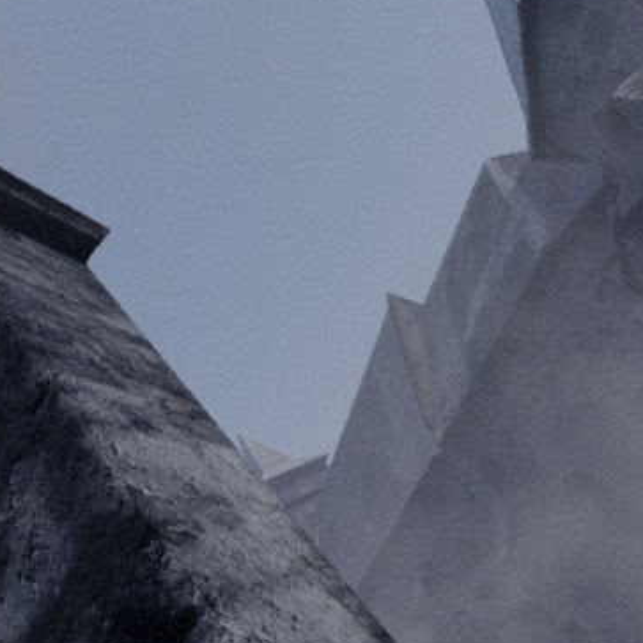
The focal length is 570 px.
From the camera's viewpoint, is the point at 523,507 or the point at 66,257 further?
the point at 523,507

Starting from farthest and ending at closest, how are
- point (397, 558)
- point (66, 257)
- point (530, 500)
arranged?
point (397, 558) > point (530, 500) > point (66, 257)

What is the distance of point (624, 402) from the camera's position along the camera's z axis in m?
11.8

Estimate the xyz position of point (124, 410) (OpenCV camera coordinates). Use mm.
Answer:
(-479, 227, 1399)

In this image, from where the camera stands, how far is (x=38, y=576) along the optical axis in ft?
3.75

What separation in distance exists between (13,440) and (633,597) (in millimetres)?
15081

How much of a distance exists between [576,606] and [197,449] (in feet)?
45.1

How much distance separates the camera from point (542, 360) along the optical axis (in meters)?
13.1

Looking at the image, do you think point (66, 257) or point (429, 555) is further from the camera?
point (429, 555)

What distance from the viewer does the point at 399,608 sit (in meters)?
18.4

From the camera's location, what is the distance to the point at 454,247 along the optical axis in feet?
60.5

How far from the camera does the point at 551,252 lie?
12.5 meters

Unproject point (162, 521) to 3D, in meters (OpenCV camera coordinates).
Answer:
(-0.31, 0.39, 1.08)

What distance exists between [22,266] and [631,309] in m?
12.1

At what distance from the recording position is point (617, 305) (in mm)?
11619

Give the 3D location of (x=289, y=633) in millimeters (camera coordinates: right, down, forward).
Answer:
(-60, 600, 1025)

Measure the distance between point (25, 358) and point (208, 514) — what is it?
21.7 inches

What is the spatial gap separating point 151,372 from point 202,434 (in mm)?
281

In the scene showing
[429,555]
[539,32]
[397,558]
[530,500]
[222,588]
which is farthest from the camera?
[397,558]

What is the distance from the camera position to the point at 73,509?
114 cm

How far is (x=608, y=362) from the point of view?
11939 mm

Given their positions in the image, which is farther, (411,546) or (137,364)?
(411,546)

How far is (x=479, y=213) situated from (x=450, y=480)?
7.84 metres
